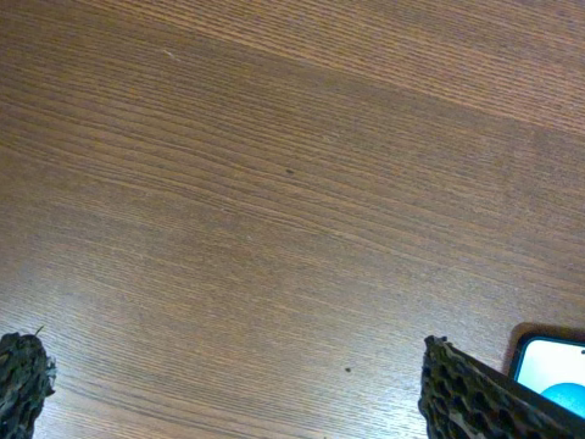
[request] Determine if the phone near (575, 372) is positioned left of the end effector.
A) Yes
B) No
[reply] B
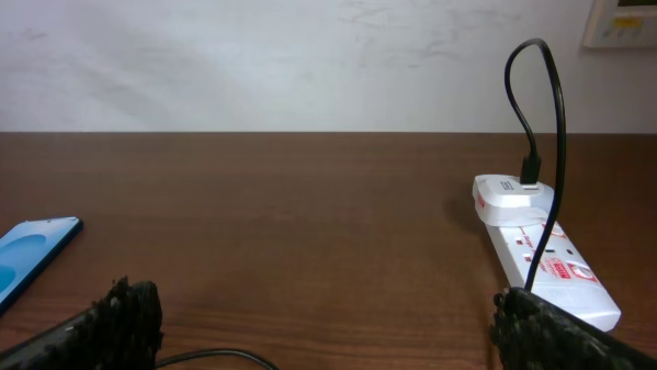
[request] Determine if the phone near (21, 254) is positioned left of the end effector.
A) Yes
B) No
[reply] A
